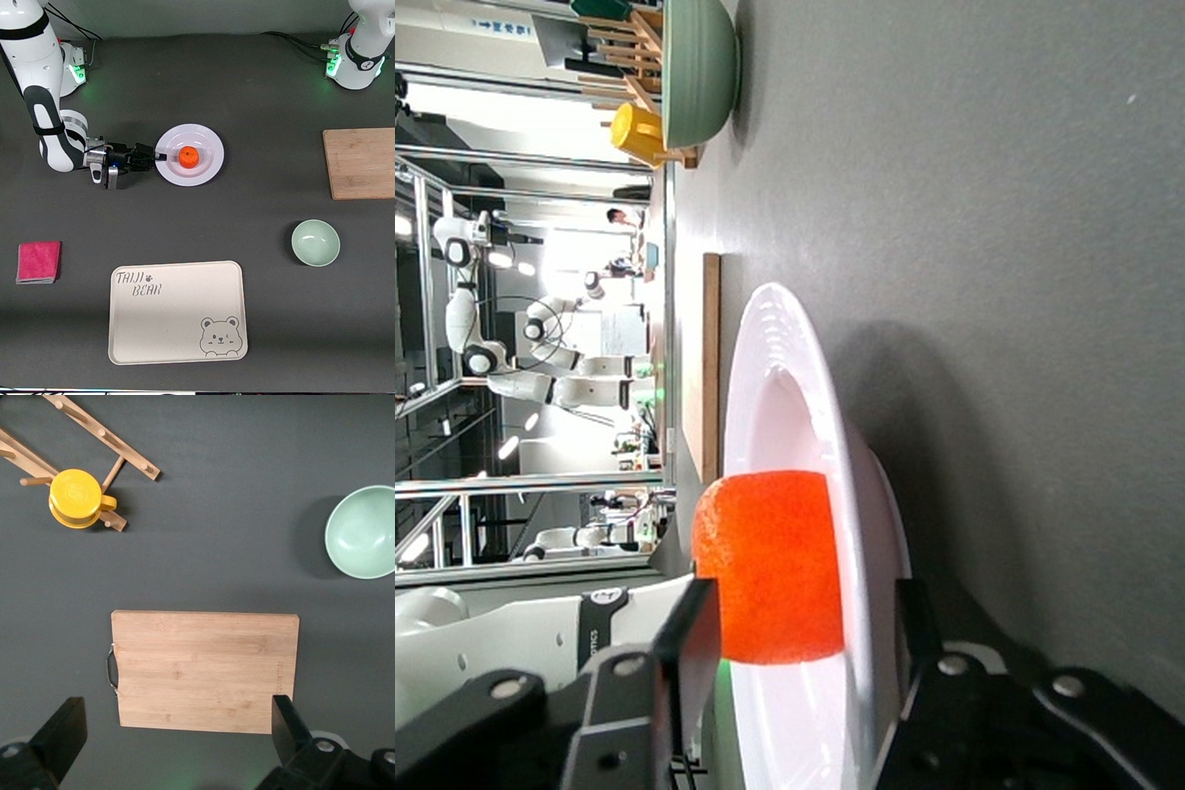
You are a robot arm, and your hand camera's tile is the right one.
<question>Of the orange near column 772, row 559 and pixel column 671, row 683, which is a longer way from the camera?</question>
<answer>It's the orange near column 772, row 559.</answer>
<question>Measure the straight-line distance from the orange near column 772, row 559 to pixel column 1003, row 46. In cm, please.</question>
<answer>Close to 14.6 centimeters.</answer>
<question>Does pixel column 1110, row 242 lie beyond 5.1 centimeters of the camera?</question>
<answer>Yes</answer>
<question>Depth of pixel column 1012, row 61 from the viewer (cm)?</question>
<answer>The depth is 13.9 centimeters.</answer>
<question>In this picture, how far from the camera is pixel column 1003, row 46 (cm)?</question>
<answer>I'd estimate 14.3 centimeters.</answer>
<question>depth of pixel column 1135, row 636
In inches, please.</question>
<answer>Depth: 4.1 inches.</answer>
